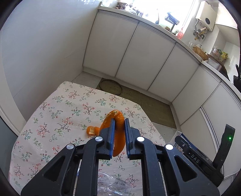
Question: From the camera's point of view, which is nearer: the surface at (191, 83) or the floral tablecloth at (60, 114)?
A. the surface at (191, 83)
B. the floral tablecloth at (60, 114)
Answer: B.

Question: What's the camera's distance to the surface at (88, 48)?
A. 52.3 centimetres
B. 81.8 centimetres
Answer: B.

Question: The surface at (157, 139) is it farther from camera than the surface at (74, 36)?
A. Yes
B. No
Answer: B.

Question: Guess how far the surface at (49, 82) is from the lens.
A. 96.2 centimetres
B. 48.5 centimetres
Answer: B.

